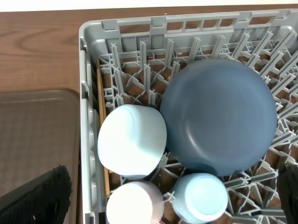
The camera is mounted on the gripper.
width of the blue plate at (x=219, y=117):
0.172 m
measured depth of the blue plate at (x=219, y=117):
0.310 m
